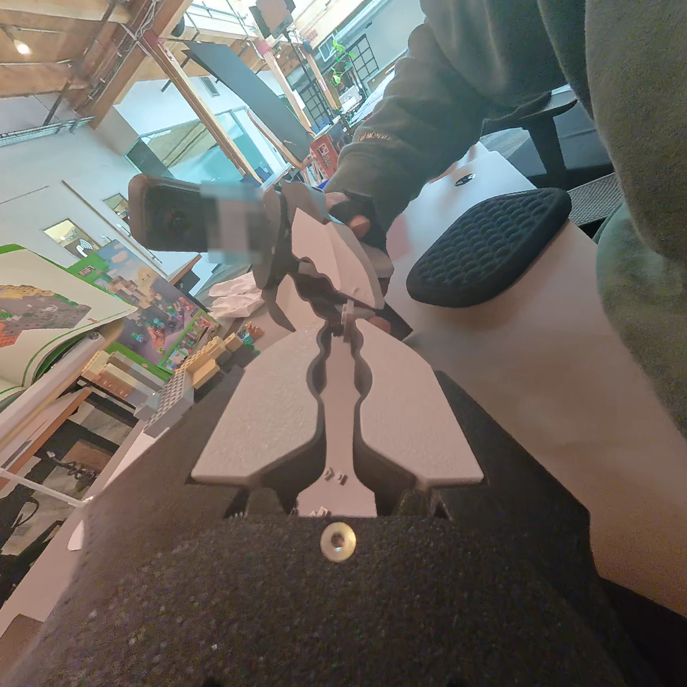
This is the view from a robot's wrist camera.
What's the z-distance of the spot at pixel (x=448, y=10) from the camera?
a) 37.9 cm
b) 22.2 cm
b)

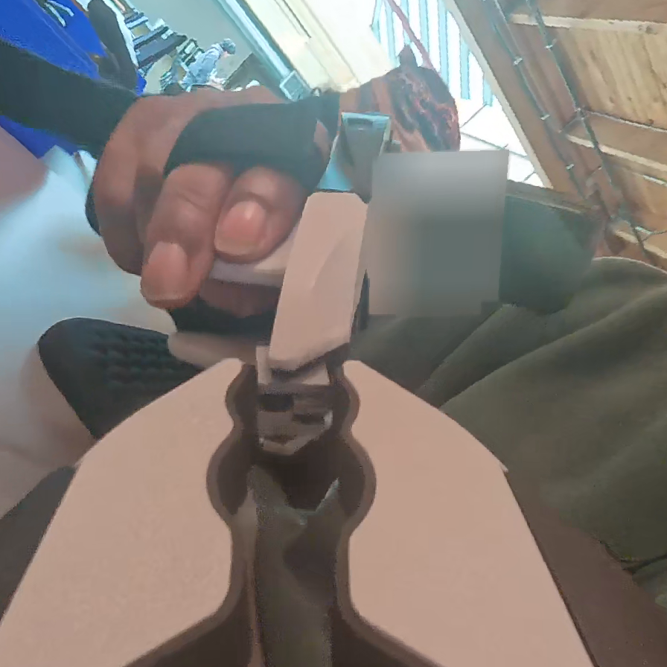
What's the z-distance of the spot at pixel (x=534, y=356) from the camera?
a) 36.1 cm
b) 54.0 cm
a)

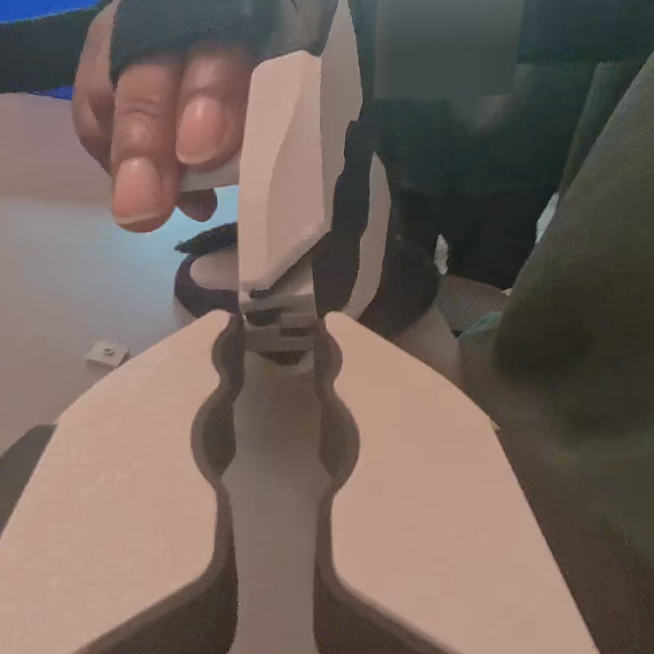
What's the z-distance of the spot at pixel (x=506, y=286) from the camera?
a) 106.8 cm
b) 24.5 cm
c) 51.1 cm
c)

